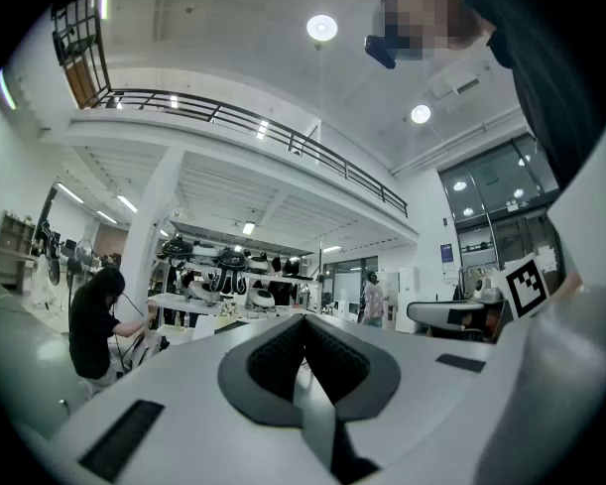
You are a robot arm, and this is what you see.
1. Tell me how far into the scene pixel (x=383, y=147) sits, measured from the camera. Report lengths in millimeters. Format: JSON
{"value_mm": 3659}
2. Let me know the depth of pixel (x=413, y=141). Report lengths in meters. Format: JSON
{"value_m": 3.234}
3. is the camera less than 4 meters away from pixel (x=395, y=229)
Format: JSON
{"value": true}
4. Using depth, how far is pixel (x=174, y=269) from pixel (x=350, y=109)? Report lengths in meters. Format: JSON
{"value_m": 4.531}
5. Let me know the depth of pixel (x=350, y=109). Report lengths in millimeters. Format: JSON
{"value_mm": 2696}
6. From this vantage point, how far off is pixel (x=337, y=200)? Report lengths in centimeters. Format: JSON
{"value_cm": 223.1}
